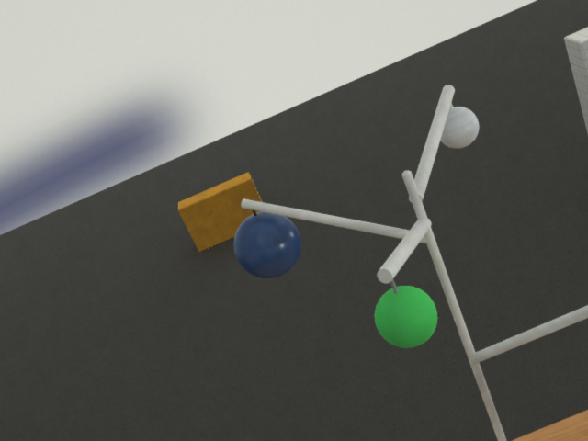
[INFO] the spot at pixel (289, 212) → the ball at pixel (459, 128) length: 0.20 m.
[INFO] further back: the ball at pixel (459, 128) or the spot at pixel (195, 377): The spot at pixel (195, 377).
[INFO] which nearer the spot at pixel (314, 301) or the spot at pixel (289, 212): The spot at pixel (289, 212).
[INFO] dist the spot at pixel (281, 344) to the spot at pixel (401, 428): 0.69 m.
